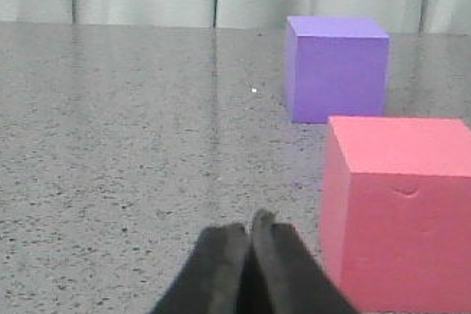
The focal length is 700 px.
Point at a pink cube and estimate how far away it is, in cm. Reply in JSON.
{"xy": [415, 189], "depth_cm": 25.8}
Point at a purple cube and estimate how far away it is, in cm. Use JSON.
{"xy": [336, 54], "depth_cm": 45.5}
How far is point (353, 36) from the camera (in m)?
0.452
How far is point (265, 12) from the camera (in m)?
0.731
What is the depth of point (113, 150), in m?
0.415
